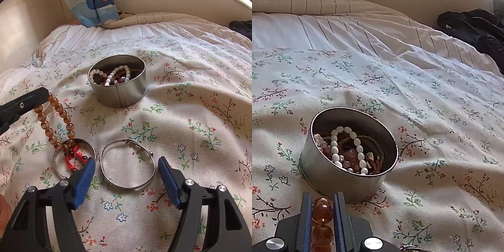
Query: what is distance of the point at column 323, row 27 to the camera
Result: 25.3 inches
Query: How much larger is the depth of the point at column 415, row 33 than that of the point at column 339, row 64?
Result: 12.0 inches
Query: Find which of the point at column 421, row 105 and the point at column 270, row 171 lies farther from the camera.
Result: the point at column 421, row 105
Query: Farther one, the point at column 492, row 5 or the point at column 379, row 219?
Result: the point at column 492, row 5
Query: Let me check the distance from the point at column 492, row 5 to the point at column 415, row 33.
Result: 34.0 inches
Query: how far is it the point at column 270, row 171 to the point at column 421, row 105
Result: 10.7 inches
